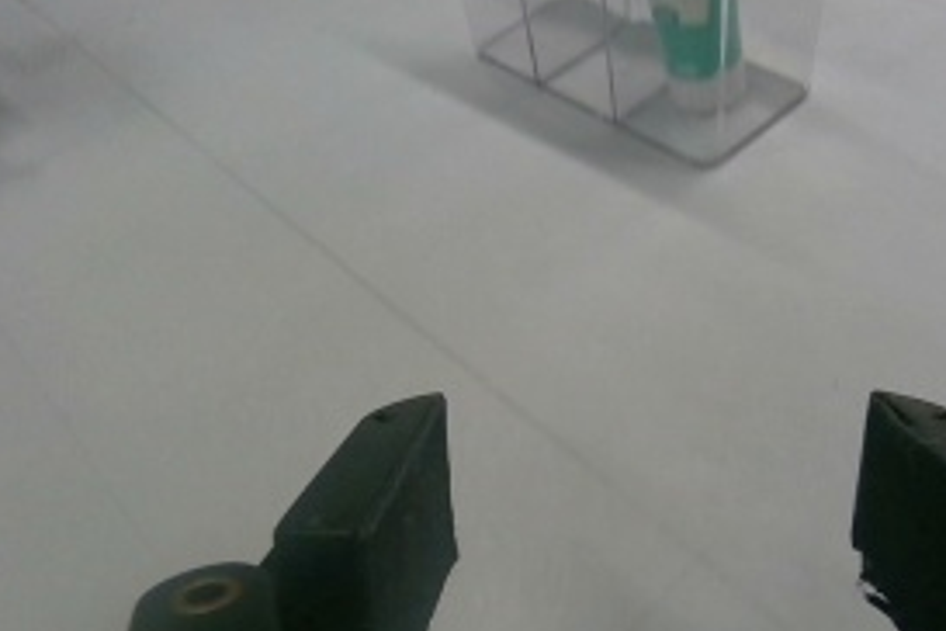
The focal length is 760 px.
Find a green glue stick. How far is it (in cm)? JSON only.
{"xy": [708, 50], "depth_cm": 22.3}
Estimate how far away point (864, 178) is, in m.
0.239
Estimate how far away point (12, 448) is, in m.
0.218
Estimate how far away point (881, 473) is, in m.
0.093
